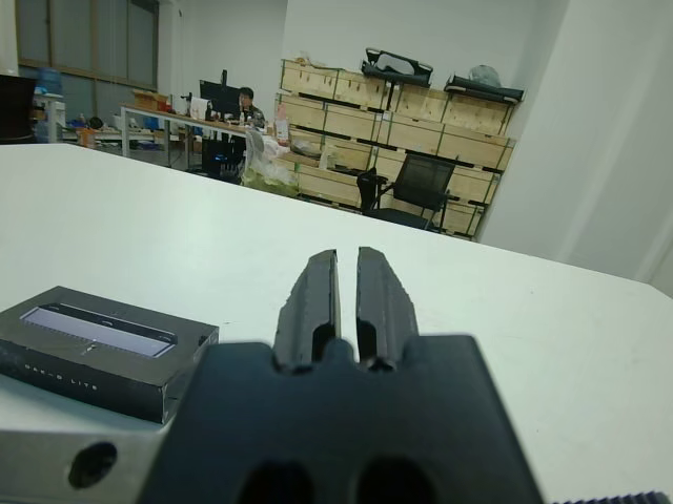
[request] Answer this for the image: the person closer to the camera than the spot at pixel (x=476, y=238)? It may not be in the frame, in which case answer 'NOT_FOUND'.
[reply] no
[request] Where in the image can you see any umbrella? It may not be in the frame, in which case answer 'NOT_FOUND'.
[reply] NOT_FOUND
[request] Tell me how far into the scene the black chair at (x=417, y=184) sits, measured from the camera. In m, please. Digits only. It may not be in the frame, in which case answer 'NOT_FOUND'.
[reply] 2.42
